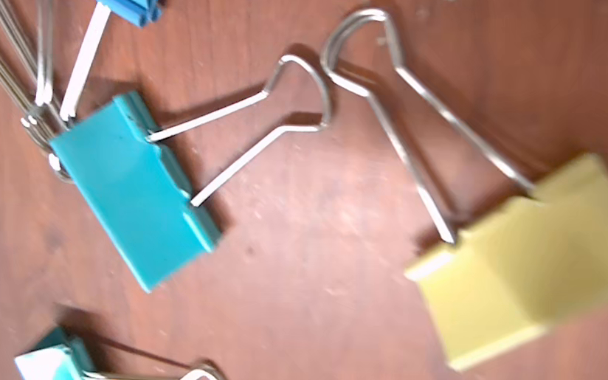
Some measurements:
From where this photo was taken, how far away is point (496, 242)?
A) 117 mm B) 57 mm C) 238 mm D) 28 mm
A) 117 mm
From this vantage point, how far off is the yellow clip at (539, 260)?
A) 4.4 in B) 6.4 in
A) 4.4 in
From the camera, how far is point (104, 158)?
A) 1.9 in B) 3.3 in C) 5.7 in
C) 5.7 in
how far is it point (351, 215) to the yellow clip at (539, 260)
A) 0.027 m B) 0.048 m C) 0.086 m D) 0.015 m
B) 0.048 m
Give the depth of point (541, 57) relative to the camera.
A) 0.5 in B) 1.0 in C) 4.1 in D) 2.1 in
C) 4.1 in
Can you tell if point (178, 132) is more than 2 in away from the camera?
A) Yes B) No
A) Yes
